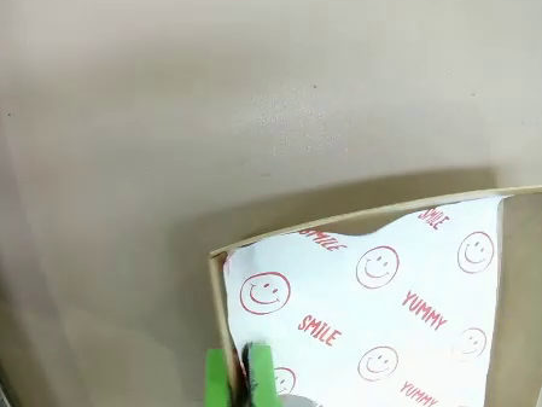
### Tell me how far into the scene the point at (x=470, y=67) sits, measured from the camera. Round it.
~6 inches.

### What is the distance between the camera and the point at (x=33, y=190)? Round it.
~5 inches.

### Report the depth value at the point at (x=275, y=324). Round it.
~6 inches.

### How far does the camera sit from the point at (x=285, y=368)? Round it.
~6 inches.

